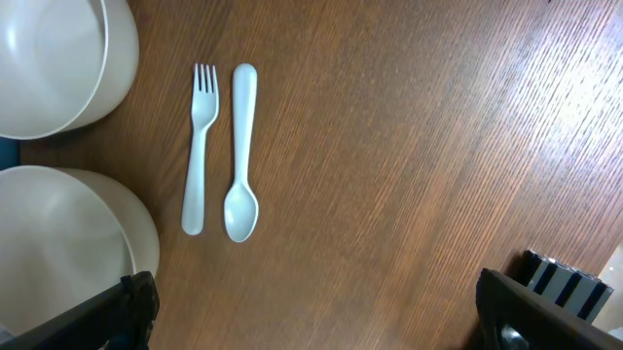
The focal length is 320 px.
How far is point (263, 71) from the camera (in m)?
0.28
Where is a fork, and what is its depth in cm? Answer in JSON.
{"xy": [204, 110], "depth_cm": 28.9}
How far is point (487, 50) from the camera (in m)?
0.26
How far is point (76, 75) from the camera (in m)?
0.30
